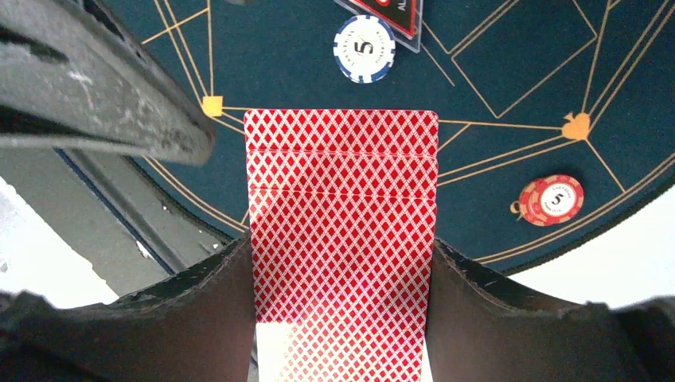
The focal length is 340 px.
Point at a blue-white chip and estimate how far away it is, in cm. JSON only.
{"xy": [364, 44], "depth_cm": 22.5}
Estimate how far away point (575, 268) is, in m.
0.30
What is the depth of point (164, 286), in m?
0.08
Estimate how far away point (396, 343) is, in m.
0.12
